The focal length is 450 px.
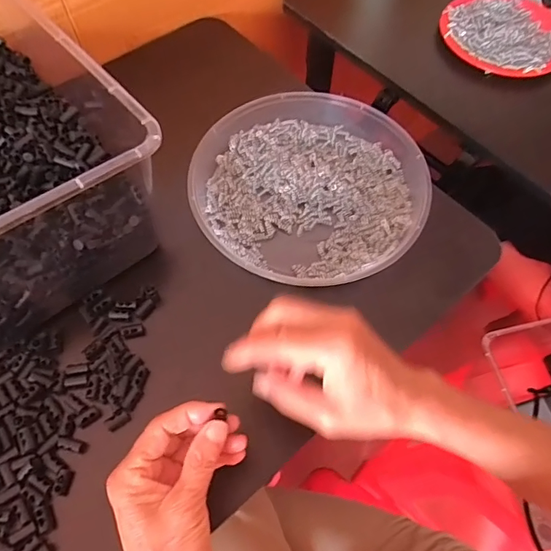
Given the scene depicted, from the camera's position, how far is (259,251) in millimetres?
440

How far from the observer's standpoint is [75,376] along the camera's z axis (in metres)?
0.379

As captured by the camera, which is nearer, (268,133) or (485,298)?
(268,133)

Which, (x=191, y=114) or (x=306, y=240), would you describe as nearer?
(x=306, y=240)

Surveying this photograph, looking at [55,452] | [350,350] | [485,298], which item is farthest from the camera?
[485,298]

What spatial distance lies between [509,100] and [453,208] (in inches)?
12.96

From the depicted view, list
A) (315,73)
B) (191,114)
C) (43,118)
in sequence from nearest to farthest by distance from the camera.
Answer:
(43,118) < (191,114) < (315,73)

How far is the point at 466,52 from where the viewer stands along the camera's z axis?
0.574 m

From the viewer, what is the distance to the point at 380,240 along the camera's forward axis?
441mm

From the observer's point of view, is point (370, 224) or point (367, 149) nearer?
point (370, 224)

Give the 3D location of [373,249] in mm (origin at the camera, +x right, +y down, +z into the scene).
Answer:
(96, -25, 436)

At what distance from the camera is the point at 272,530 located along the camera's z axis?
0.466 meters

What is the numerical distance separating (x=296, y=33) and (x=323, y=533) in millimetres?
670

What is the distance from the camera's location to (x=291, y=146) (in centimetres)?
50.6

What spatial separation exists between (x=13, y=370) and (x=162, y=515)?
20.2 centimetres

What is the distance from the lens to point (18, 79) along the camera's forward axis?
0.444 meters

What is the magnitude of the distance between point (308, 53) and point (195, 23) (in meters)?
0.184

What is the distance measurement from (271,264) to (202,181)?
4.47 inches

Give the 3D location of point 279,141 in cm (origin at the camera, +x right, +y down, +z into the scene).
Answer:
(0.5, -14.9, 50.6)

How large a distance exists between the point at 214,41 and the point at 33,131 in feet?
0.980

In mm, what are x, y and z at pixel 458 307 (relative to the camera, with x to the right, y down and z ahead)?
(481, 83, 1167)

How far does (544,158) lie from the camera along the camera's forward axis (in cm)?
67.4

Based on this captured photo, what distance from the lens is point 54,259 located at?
36.6 cm
